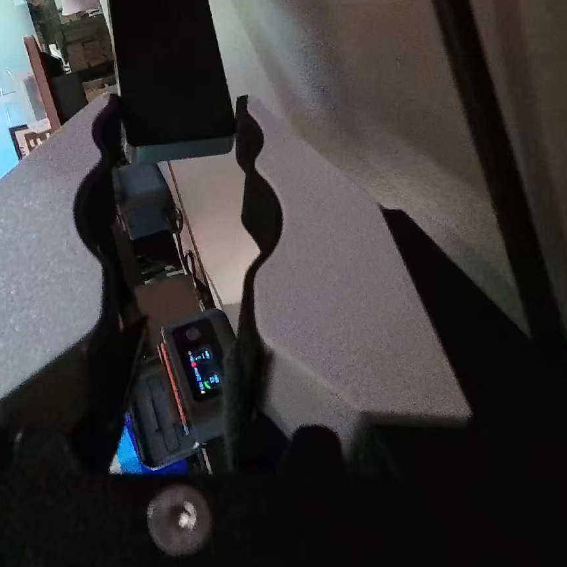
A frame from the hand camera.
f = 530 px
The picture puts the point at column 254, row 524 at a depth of 57 mm.
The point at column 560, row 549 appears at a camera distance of 66 mm.
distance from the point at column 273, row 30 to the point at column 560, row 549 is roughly 121 mm
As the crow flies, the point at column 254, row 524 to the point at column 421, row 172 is 71 mm.
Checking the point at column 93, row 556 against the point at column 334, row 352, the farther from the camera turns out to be the point at column 334, row 352.
